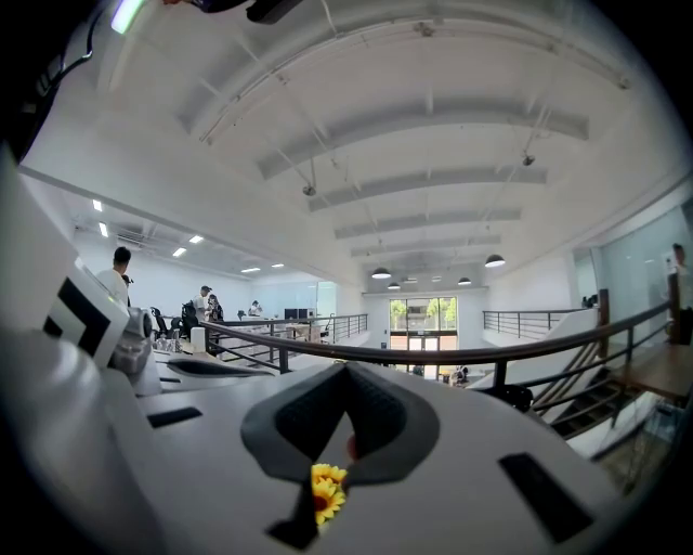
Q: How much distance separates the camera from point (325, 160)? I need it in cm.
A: Approximately 233.7 cm.
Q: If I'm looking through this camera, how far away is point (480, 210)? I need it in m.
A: About 3.191 m from the camera.
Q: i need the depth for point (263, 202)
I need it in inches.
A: Depth: 102.1 in.
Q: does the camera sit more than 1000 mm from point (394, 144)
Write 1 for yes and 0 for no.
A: 1
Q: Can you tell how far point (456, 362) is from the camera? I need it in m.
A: Estimated at 0.686 m.
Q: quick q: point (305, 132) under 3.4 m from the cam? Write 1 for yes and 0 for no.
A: 1
